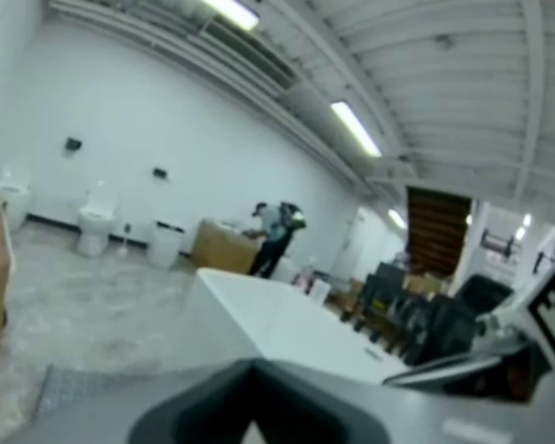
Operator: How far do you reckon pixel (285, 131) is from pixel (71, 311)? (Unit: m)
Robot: 3.68 meters.
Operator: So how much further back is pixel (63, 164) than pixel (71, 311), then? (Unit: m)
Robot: 0.96 meters.
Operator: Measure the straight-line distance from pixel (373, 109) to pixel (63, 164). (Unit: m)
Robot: 3.73 meters.
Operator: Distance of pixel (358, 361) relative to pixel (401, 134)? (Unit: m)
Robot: 3.22 meters.
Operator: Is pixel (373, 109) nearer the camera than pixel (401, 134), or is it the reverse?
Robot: Pixel (373, 109).
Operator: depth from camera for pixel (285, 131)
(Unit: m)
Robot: 3.62 meters.
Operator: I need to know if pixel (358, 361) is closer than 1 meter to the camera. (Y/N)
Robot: Y.
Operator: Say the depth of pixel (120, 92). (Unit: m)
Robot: 2.10 meters.
